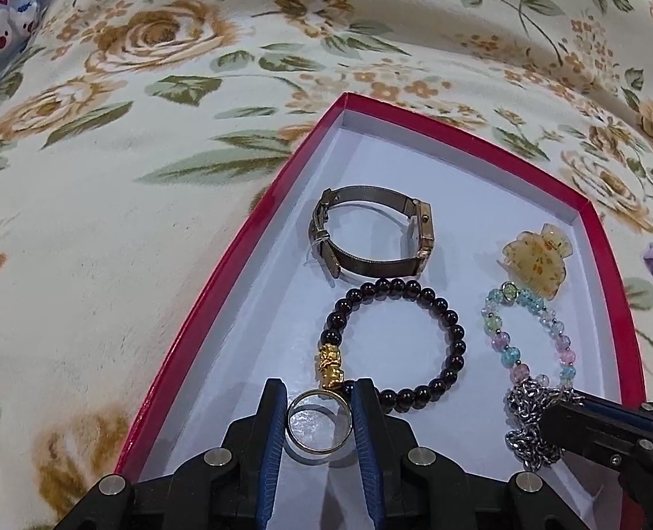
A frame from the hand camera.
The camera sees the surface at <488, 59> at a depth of 412 millimetres.
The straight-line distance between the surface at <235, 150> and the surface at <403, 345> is 155 millimetres.
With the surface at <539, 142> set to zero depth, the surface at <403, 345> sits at -164 millimetres.
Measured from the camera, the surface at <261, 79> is 312 millimetres away.
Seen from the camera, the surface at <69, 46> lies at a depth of 303 millimetres.
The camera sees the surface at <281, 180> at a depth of 162 millimetres.
